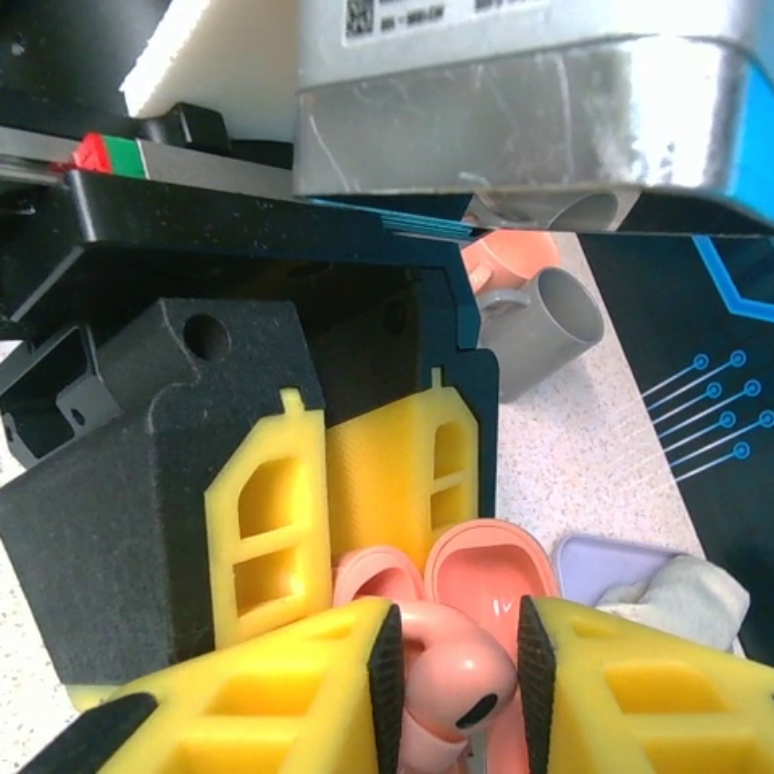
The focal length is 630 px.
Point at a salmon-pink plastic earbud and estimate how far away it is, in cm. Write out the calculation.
Pixel: (463, 681)
Edge pixels: (404, 687), (516, 686)
Apparent size = sqrt((516 - 404)^2 + (687 - 686)^2) = 112 px
Actual size: about 1.6 cm
Depth = focal length * actual size / apparent size = 630 * 1.6 / 112 = 9.0 cm
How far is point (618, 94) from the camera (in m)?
0.041
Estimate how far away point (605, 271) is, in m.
0.845
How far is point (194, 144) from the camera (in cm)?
7.9
